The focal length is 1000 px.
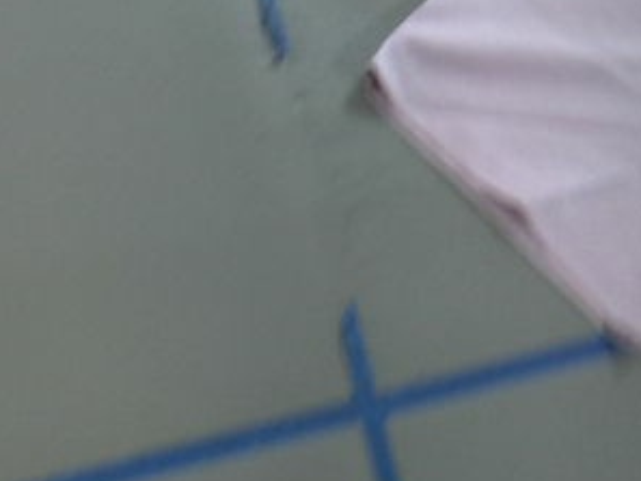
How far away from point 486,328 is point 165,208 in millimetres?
143

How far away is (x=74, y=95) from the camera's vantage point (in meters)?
0.401

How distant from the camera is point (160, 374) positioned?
383 mm

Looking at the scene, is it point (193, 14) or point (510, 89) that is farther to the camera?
point (510, 89)

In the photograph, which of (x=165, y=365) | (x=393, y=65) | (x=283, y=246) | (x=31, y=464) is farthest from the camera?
(x=393, y=65)

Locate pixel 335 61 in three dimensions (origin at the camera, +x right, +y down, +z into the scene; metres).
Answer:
(0.006, -0.075, 0.439)

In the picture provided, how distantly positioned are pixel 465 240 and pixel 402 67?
7.9 centimetres

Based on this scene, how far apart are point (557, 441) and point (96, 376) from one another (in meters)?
0.193

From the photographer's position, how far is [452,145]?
0.445m

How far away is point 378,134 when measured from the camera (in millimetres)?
436

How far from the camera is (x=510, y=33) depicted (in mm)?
468

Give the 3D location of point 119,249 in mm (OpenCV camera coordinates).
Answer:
(-79, 3, 390)

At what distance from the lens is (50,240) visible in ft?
1.257

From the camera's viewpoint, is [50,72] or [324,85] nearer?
[50,72]

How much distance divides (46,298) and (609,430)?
240mm

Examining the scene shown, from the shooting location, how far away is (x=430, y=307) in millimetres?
423

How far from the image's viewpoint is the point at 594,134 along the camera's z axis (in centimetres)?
46.7

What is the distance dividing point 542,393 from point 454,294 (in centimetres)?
5.6

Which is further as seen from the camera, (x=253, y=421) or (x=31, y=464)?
(x=253, y=421)

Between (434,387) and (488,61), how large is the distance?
0.147 metres

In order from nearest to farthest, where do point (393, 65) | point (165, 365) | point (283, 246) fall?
point (165, 365), point (283, 246), point (393, 65)

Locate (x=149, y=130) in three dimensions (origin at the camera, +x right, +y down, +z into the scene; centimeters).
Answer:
(-6.9, -4.4, 40.6)

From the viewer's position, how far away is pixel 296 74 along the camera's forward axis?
432mm
